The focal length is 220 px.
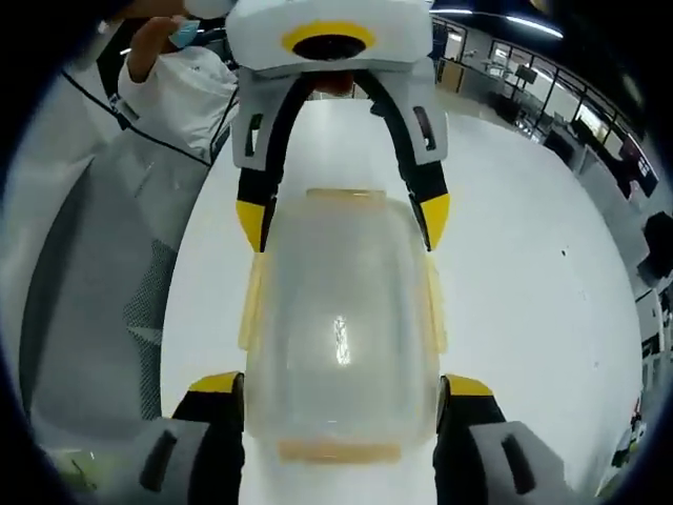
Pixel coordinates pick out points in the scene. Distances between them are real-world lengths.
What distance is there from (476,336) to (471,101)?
4.657 m

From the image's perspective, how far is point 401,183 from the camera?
282mm

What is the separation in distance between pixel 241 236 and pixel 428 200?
7.95 inches

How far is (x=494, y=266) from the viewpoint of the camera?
0.724ft

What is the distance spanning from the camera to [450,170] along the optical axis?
1.001ft

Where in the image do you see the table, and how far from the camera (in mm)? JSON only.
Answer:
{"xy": [526, 262], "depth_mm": 224}

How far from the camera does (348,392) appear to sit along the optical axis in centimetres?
13.9

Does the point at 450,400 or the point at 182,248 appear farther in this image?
the point at 182,248

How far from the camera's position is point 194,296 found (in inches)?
7.94

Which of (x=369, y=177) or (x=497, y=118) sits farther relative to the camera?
(x=497, y=118)

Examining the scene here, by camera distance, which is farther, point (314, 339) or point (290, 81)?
point (314, 339)

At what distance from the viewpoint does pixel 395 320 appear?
0.165 metres

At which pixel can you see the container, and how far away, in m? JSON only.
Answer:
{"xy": [343, 316], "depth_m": 0.166}

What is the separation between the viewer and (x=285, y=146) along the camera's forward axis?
122 millimetres

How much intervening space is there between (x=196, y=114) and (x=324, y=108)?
501 millimetres

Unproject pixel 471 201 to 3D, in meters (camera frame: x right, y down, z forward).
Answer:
(0.197, -0.096, 0.272)

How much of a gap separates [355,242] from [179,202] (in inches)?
11.05

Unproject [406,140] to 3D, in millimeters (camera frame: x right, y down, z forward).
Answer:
(38, -70, 104)

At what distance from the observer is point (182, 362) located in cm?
16.7
